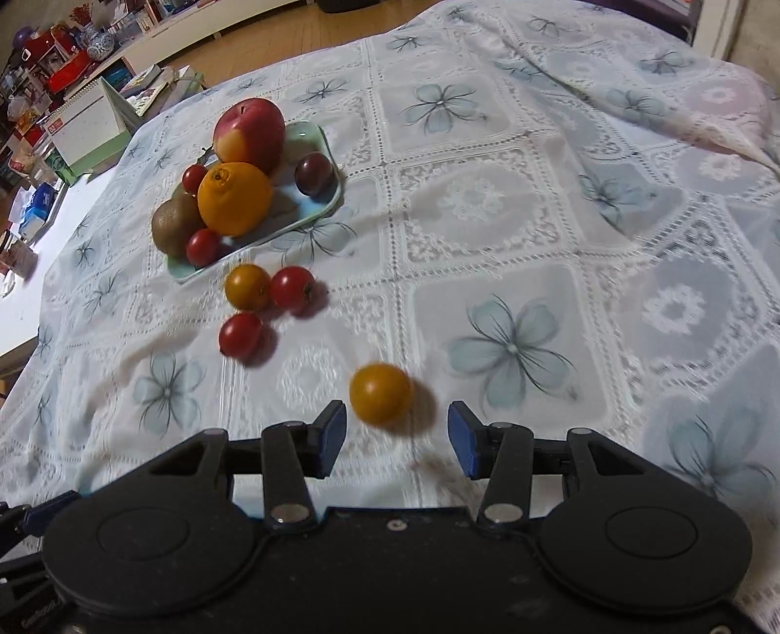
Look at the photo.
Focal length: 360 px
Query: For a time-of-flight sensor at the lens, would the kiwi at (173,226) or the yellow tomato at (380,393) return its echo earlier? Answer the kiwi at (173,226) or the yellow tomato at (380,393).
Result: the yellow tomato
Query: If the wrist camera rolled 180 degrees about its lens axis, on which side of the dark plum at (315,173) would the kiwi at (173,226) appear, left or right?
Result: right
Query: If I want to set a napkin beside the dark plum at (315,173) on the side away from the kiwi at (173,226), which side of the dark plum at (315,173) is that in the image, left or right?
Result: right
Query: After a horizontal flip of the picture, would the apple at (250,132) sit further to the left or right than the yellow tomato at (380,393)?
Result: right
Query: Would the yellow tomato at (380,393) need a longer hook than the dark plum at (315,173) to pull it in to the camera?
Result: no
